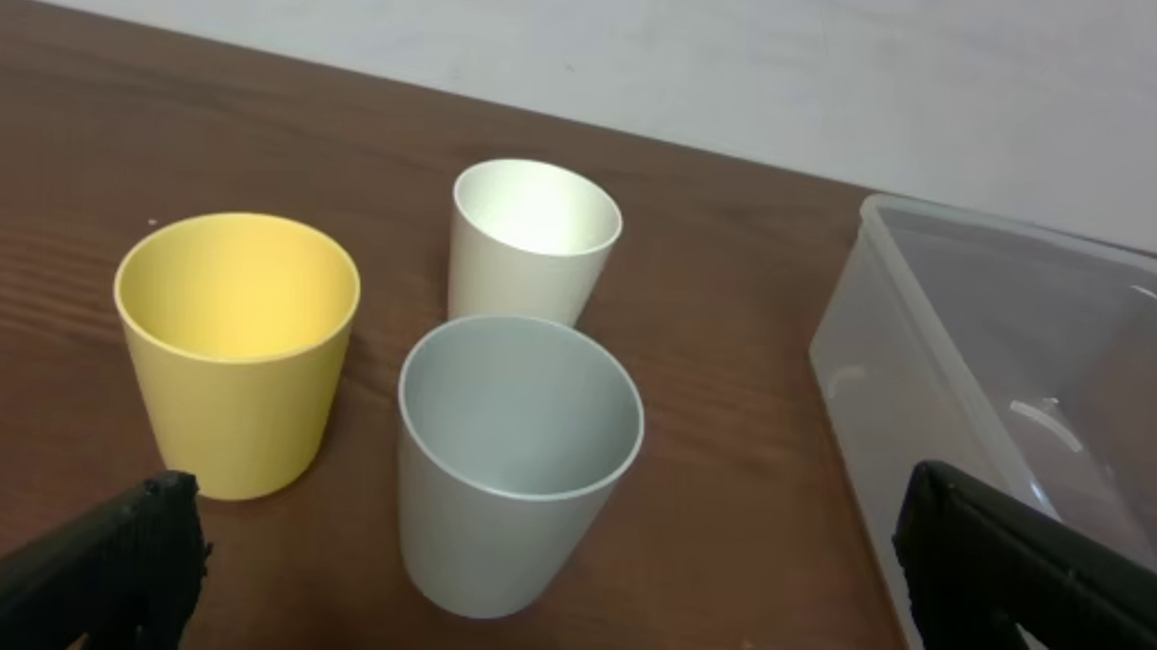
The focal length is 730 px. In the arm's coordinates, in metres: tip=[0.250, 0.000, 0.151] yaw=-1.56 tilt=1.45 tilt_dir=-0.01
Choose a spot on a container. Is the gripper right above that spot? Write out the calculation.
Container: at (1034, 358)
Spot straight below the gripper: below the image
Error right in the image ≈ 0.320 m
Error up in the image ≈ 0.249 m
Image right, in the arm's axes = (cos(yaw), sin(yaw)) = (cos(-1.56), sin(-1.56)) = (0.011, -1.000)
Image up, in the arm's axes = (-sin(yaw), cos(yaw)) = (1.000, 0.011)
Move = error right × image right + error up × image up = 0.320 × (0.011, -1.000) + 0.249 × (1.000, 0.011) = (0.253, -0.317) m
New position = tip + move = (0.250, 0.000) + (0.253, -0.317) = (0.503, -0.317) m
Length of the move = √(0.253² + (-0.317)²) = 0.406 m
Lined up (within 0.02 m)? 0.406 ≥ 0.02, so no
